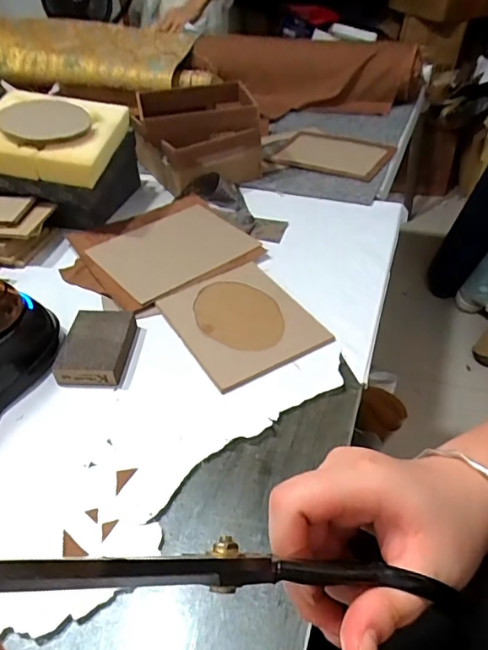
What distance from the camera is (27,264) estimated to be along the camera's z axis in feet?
2.36

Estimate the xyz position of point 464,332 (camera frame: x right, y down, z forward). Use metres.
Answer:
(0.746, 0.024, 1.652)

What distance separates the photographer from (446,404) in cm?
144.1

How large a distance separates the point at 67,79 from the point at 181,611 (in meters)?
1.37

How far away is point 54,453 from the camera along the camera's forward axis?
46.5cm

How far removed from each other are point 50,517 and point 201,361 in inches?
8.55

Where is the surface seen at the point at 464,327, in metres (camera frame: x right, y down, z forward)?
(0.757, 0.010, 1.678)

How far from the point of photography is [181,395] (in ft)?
1.69

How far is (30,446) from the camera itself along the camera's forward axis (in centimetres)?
47.1

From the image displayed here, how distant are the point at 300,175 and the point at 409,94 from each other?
47.8cm

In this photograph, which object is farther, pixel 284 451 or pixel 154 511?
pixel 284 451

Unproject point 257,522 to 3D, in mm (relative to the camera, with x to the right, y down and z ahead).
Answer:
(11, 168, 416)

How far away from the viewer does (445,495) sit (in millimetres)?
254

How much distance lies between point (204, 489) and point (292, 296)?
28.7cm

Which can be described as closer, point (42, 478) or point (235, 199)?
point (42, 478)

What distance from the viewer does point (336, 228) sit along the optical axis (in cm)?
76.5

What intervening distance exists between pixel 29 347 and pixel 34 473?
174 millimetres

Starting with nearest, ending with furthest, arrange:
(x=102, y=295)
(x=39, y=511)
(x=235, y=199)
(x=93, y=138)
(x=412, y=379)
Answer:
1. (x=39, y=511)
2. (x=102, y=295)
3. (x=93, y=138)
4. (x=235, y=199)
5. (x=412, y=379)

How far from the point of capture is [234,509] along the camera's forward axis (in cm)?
42.5

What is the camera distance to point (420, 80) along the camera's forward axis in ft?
3.77

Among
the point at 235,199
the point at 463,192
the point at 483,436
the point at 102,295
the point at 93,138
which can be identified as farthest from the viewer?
the point at 463,192

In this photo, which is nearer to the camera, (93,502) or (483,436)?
(483,436)

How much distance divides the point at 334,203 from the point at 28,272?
49.7 centimetres
